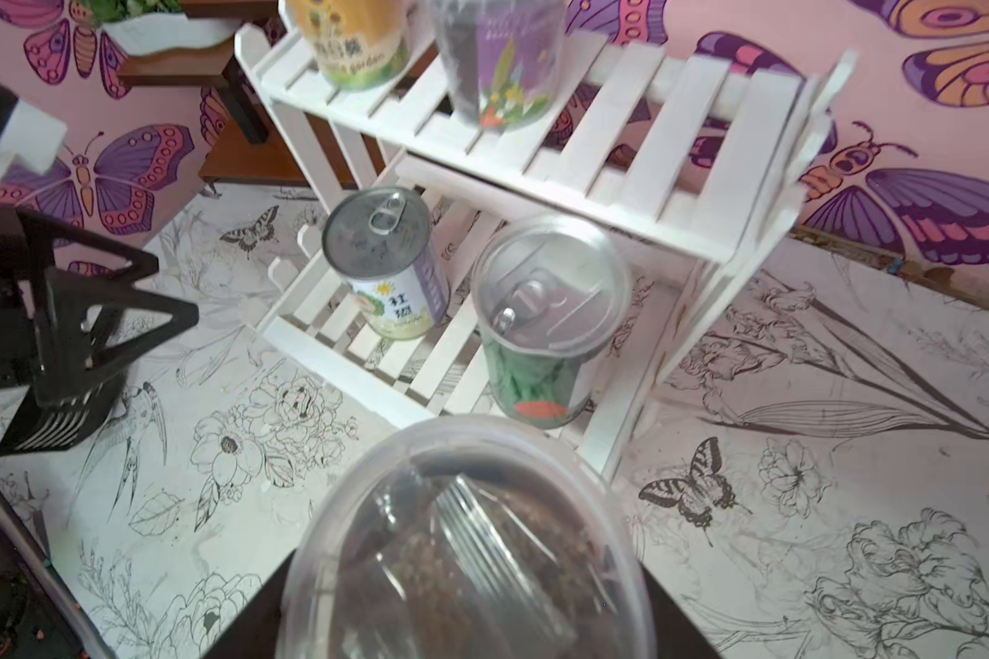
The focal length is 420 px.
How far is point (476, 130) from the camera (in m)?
0.21
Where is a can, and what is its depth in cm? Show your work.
Pixel: (378, 243)
Opposite edges: (341, 276), (435, 251)
Size in pixels = √((435 − 341)² + (276 − 251)²) = 97 px
Real size ≈ 6.2 cm
Distance = focal length × real size / size in pixels = 420 × 6.2 / 97 = 26.8 cm
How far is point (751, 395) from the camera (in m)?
0.41
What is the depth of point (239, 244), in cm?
58.1
